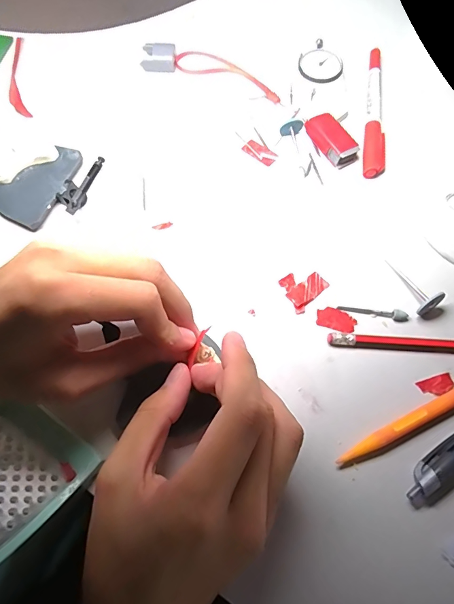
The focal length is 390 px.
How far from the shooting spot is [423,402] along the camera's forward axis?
239 mm

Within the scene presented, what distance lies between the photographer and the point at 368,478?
0.225 m

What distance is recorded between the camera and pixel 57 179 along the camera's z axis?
0.287 m

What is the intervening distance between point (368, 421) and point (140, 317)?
0.153 meters

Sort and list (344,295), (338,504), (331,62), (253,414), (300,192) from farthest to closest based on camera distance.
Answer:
(331,62), (300,192), (344,295), (338,504), (253,414)

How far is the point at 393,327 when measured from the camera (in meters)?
0.259

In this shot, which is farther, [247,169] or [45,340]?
[247,169]

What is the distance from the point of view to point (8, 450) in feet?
0.705

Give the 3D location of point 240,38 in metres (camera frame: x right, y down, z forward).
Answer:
(0.014, -0.273, 0.399)

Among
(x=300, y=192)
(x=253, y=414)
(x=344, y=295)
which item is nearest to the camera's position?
(x=253, y=414)

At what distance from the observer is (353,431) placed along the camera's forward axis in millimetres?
235

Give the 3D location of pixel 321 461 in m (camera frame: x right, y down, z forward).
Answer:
(0.057, 0.095, 0.230)

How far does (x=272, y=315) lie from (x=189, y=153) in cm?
14.9

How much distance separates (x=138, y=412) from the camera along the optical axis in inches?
7.64

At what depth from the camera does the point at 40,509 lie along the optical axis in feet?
0.643

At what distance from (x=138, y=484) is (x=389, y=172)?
0.924 feet

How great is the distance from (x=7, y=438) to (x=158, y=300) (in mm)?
126

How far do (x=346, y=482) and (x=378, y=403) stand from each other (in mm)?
52

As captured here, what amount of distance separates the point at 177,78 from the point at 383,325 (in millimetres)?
273

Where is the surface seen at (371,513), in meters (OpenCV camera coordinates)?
(0.082, 0.120, 0.219)

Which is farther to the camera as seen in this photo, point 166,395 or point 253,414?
point 166,395

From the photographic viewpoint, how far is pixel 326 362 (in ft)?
0.825

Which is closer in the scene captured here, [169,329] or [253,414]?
[253,414]
